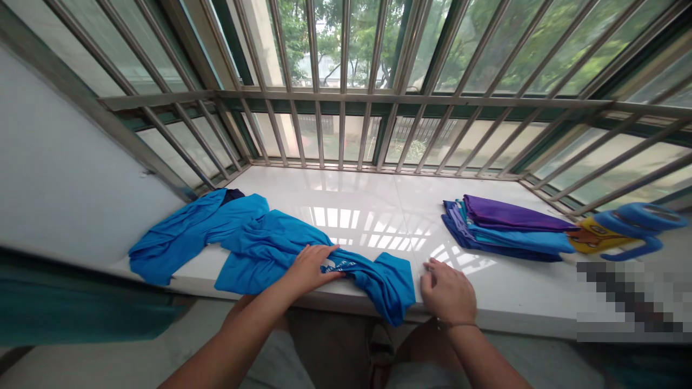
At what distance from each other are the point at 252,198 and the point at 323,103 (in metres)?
0.571

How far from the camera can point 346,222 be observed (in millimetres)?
1401

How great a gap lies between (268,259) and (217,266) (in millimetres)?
142

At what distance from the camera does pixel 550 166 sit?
0.795 m

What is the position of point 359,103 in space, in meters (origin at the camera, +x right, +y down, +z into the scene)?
(0.075, -0.448, 0.665)

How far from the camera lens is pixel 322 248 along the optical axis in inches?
17.20

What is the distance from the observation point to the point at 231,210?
1.957ft

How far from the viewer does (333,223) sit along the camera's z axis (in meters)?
1.443

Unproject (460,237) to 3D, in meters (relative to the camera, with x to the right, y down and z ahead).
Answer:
(0.376, 0.200, 0.527)

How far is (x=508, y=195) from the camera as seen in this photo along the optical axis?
83.8cm

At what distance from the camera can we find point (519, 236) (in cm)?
48.0

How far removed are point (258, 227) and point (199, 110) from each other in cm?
60.8

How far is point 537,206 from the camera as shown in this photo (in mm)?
723

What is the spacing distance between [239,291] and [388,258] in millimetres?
391

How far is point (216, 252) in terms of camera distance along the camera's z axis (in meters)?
0.485

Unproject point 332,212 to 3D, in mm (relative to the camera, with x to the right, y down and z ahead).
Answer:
(-64, 244, 1310)
